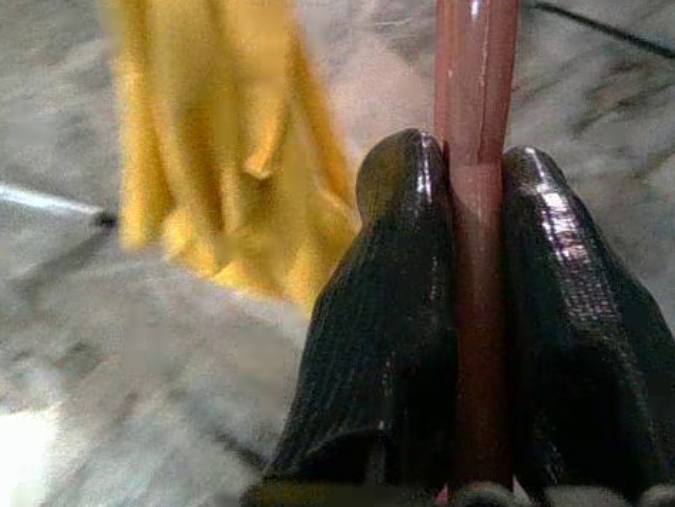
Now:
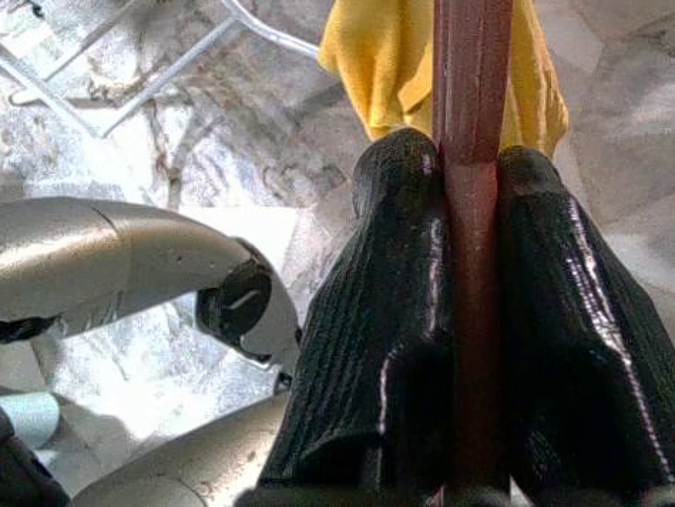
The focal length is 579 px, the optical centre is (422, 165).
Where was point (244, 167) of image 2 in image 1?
out of view
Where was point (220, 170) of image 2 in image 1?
out of view
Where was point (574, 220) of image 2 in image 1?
on the gripper
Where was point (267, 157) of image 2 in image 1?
out of view
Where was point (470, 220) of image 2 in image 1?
on the gripper
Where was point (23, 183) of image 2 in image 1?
out of view
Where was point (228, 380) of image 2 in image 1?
out of view
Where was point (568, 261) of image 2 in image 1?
on the gripper
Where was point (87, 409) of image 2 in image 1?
out of view
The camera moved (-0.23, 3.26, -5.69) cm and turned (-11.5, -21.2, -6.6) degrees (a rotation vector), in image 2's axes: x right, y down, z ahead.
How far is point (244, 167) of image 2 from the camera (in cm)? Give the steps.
In image 1: out of view, so can't triangulate
Depth by eye ≈ 105.3 cm
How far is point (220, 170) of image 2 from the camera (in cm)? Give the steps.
In image 1: out of view, so can't triangulate
Depth by eye ≈ 106.2 cm
